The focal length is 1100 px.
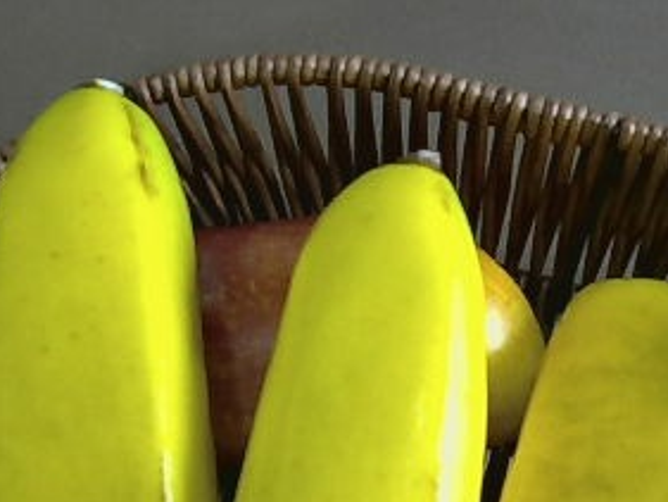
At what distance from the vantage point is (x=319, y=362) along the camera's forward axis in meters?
0.19

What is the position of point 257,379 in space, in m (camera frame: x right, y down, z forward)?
(-0.015, 0.026, 0.224)

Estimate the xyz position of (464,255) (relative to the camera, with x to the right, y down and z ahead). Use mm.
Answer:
(24, 1, 201)

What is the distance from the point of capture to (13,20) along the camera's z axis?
1.021 feet

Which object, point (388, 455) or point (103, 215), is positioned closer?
point (388, 455)

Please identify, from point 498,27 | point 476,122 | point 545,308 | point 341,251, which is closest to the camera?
point 341,251

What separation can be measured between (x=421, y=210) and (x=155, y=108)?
8.5cm

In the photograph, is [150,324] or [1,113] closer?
[150,324]

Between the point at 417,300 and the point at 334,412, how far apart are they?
0.03 meters

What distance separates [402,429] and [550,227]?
0.10m

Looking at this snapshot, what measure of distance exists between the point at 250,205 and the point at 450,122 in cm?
5.7

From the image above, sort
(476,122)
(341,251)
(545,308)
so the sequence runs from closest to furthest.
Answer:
(341,251), (476,122), (545,308)

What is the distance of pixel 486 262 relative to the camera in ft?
0.78

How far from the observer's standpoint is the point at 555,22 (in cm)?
29.0

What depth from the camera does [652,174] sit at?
9.39 inches

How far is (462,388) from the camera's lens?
185 millimetres

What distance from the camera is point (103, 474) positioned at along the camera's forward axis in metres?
0.18

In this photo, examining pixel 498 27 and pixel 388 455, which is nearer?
pixel 388 455

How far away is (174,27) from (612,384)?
16.1 centimetres

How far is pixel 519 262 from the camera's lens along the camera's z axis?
270 millimetres

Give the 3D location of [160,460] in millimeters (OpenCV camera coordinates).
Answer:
(-29, 35, 185)

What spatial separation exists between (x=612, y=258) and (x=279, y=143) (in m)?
0.08

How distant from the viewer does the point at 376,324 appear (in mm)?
188
